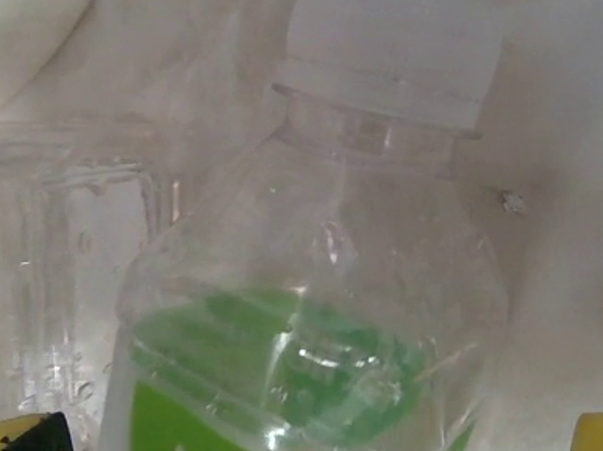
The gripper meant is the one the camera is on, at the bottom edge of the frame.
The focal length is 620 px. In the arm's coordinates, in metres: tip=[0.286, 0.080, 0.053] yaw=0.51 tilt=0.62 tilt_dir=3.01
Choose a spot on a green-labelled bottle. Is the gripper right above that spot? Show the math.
Green-labelled bottle: at (317, 364)
Spot straight below the gripper: (321, 444)
Error right in the image ≈ 0.004 m
Error up in the image ≈ 0.016 m
Image right, in the arm's axes = (cos(yaw), sin(yaw)) = (cos(0.51), sin(0.51)) = (0.873, 0.488)
Image up, in the arm's axes = (-sin(yaw), cos(yaw)) = (-0.488, 0.873)
Move = error right · image right + error up · image up = 0.004 · (0.873, 0.488) + 0.016 · (-0.488, 0.873) = (-0.004, 0.016) m
New position = tip + move = (0.286, 0.080) + (-0.004, 0.016) = (0.282, 0.096) m
Length of the move = √((-0.004)² + 0.016²) = 0.016 m
Lined up (within 0.02 m)? 0.016 < 0.02, so yes
